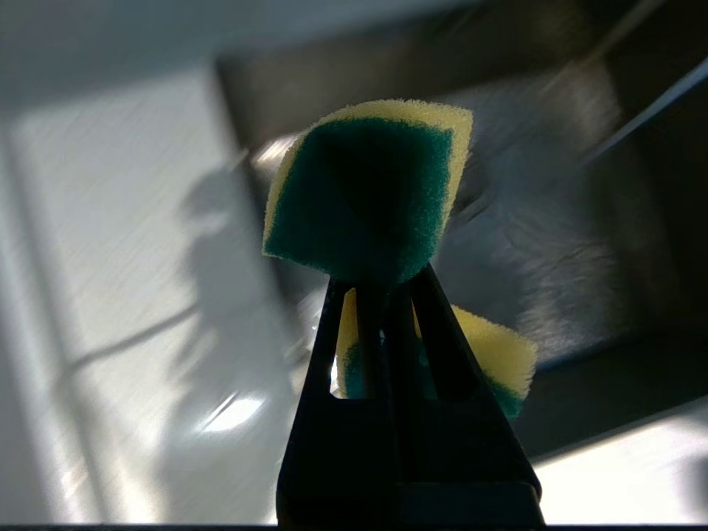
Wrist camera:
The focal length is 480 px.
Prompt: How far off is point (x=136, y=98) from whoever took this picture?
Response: 0.410 m.

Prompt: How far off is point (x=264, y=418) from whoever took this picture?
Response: 0.384 m.

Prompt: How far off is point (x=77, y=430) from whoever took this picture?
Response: 0.351 m.

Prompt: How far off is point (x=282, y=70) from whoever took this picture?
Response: 0.442 m.

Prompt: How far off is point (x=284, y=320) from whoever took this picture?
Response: 0.397 m.

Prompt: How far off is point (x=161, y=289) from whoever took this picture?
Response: 0.393 m.

